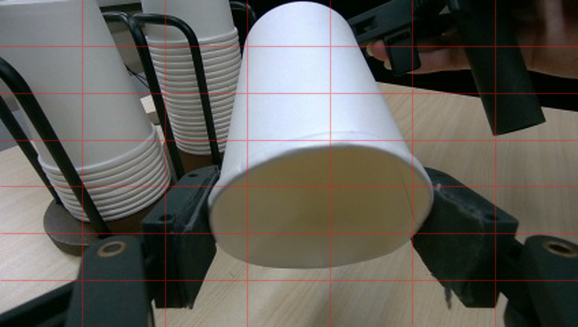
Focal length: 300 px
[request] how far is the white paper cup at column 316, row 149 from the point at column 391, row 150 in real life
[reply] About 0.6 inches.
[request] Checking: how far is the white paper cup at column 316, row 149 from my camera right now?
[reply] About 2.3 inches.
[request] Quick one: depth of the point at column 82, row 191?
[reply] About 6.6 inches.
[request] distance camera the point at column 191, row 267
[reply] About 2.7 inches.
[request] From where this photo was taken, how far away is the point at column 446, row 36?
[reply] About 7.9 inches.
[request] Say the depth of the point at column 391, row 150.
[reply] About 2.4 inches.
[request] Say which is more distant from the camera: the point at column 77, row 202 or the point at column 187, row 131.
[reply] The point at column 187, row 131.
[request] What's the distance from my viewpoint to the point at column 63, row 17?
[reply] About 5.9 inches.
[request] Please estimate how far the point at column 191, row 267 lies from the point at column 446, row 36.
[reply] About 8.5 inches.
